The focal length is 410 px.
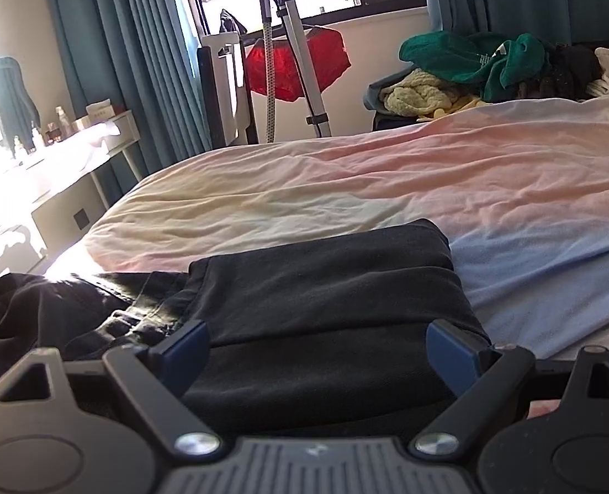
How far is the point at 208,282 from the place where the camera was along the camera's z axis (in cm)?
36.2

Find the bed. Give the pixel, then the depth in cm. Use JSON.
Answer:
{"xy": [561, 196], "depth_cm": 43.6}

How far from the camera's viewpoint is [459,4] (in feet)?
4.64

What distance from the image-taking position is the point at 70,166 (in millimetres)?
1446

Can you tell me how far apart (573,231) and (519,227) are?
2.45 inches

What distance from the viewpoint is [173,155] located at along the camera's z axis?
78.95 inches

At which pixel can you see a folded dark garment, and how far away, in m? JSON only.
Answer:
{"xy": [329, 295], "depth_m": 0.287}

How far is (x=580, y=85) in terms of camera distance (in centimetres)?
108.0

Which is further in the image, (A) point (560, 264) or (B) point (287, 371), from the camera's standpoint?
(A) point (560, 264)

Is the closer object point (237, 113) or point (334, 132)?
point (237, 113)

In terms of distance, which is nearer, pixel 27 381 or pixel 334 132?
pixel 27 381

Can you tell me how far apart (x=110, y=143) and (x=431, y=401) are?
1.86m

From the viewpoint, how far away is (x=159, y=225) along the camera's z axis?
0.62 meters

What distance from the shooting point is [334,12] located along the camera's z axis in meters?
1.71

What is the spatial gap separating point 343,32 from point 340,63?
0.44 metres

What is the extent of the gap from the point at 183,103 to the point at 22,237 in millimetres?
1016

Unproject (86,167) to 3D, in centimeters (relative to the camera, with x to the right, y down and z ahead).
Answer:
(-92.1, -32.6, 154.2)

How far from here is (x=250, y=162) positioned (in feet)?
2.37

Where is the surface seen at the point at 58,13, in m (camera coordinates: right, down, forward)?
(-1.354, -1.244, 1.671)
